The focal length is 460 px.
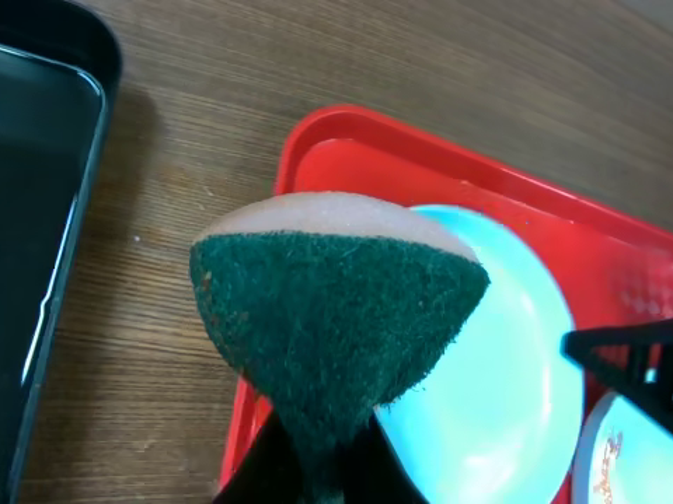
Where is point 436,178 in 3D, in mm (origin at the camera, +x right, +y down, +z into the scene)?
(65, -48, 298)

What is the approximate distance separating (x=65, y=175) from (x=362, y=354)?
0.627ft

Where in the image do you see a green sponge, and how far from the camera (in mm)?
(338, 308), 71 mm

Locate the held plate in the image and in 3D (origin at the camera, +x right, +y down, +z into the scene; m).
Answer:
[508,378], at (0.106, 0.078, 0.283)

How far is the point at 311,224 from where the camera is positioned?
7.3 cm

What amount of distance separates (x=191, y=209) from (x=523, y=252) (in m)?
0.20

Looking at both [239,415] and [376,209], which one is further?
[239,415]

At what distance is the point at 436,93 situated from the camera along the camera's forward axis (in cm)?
31.7

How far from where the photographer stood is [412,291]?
0.07 metres

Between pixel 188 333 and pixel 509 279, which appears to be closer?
pixel 188 333

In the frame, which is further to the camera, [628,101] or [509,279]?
[628,101]

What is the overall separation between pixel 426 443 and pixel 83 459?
17.1 centimetres

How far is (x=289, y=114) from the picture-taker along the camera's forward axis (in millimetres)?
265

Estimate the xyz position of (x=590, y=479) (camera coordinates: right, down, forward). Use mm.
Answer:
(165, 148, 295)

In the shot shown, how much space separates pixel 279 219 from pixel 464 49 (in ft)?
1.04

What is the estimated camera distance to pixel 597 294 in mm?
341

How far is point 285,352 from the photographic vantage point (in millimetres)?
72

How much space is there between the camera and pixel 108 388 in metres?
0.20

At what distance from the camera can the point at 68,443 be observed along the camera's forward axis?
188 mm
